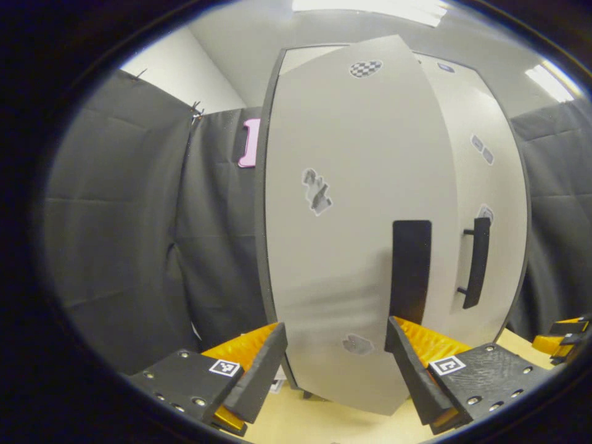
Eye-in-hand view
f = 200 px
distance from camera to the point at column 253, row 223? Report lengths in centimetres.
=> That's 90.8 cm.
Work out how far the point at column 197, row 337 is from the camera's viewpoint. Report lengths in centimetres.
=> Depth: 81.6 cm.
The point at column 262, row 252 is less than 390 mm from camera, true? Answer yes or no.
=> Yes.
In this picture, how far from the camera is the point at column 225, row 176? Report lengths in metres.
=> About 0.941 m from the camera.
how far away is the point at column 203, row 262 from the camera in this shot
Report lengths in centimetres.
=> Approximately 88.6 cm.
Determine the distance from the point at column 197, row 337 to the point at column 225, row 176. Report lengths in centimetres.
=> The distance is about 99.6 cm.
